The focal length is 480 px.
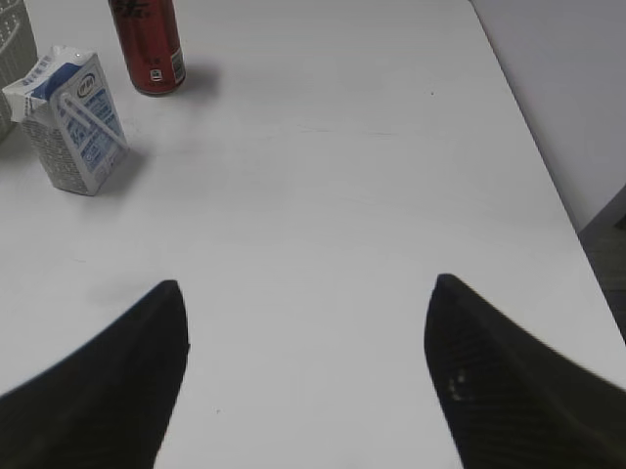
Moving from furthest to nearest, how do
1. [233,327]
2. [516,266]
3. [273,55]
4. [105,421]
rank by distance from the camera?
[273,55], [516,266], [233,327], [105,421]

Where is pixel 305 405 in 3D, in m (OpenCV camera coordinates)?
(-0.006, 0.128, 0.326)

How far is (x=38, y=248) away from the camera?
0.384m

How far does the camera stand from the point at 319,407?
32.5cm

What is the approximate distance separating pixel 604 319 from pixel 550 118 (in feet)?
0.715

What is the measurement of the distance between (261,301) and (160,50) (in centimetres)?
26.6

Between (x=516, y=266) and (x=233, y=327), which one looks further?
(x=516, y=266)

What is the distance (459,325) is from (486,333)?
1.0 cm

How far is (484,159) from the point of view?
0.480 metres

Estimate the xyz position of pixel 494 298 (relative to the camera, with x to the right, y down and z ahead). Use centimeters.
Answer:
(14.3, 6.6, 38.6)

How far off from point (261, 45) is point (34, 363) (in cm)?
40.8

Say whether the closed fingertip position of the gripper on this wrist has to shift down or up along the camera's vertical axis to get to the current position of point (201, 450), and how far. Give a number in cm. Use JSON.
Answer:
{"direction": "down", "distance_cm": 12.3}

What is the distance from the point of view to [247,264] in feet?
1.276

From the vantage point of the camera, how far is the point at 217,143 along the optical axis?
0.467 m

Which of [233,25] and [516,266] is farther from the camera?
[233,25]

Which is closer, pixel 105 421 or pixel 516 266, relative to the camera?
pixel 105 421

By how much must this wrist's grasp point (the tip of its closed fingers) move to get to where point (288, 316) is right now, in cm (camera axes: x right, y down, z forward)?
(-1.9, 5.0, 24.3)

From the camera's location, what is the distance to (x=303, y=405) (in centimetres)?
32.5

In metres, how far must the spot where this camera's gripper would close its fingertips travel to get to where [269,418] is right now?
0.228

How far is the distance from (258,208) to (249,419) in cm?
17.6

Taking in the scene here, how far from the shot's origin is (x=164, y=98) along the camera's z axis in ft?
1.642

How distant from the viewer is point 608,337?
37.4 cm

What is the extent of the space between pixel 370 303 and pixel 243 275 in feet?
0.338

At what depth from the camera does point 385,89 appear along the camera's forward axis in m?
0.537

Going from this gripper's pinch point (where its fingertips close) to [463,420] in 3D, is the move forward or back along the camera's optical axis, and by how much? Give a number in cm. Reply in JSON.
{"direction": "back", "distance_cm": 2.0}

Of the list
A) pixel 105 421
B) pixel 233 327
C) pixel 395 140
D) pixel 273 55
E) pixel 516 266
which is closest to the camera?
pixel 105 421

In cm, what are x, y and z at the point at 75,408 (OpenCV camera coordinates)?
(-3.4, 2.7, 6.9)
